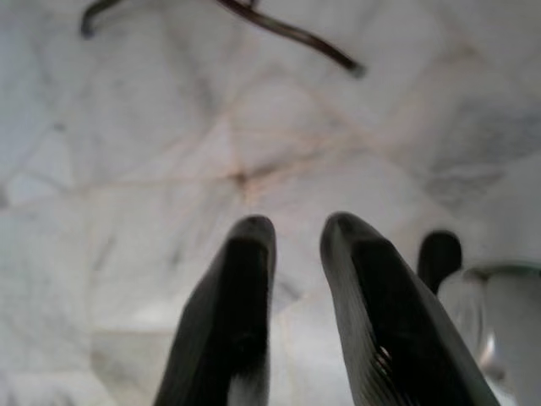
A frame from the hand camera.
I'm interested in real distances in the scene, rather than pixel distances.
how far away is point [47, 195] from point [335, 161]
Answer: approximately 71.2 centimeters
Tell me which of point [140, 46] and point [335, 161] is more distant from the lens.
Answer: point [140, 46]
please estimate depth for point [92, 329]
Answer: approximately 81.7 centimeters
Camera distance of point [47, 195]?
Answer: approximately 86.6 centimeters
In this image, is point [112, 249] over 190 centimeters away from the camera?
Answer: no
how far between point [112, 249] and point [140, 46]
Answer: approximately 49.7 centimeters
